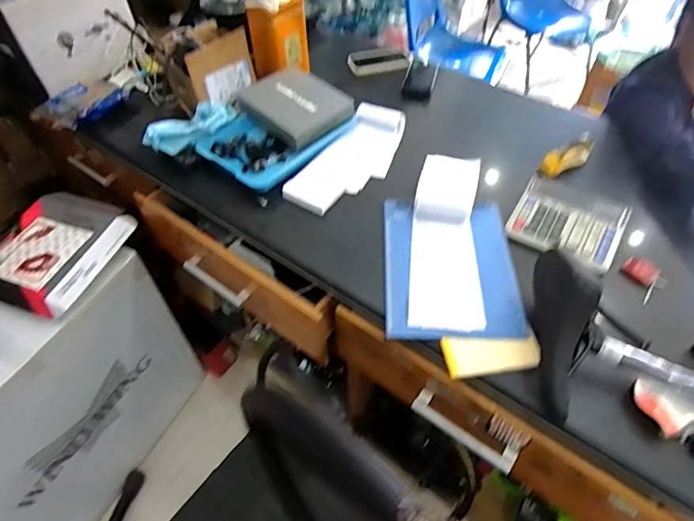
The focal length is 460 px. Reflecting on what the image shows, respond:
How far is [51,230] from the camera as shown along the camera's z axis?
106.8 centimetres

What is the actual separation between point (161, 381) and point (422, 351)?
956 millimetres

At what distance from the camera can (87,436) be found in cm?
121.3

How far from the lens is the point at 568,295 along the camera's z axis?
0.652 meters

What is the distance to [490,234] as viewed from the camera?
2.896 feet

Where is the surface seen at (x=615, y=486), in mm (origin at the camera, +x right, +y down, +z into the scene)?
(377, 317, 643)

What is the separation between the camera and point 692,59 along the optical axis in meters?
1.271

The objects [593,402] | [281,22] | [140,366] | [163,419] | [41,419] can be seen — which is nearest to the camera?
[593,402]

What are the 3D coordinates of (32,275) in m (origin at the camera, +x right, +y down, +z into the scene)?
(-0.674, 0.033, 0.983)

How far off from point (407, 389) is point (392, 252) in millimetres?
245

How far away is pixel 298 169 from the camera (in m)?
1.002

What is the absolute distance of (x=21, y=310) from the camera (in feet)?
3.254

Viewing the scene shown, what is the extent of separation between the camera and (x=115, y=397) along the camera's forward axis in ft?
4.133

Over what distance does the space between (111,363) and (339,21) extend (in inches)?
79.78

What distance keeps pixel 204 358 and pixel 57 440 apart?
48.0cm

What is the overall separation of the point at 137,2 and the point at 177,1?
135 millimetres

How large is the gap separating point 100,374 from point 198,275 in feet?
1.342

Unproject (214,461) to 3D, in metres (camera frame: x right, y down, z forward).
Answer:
(-0.424, 0.644, 1.473)

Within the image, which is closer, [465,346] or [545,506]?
[465,346]

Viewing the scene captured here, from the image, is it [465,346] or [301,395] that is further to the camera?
[301,395]

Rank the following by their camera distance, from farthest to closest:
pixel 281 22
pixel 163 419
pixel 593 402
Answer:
pixel 163 419, pixel 281 22, pixel 593 402

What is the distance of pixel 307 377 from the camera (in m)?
1.410
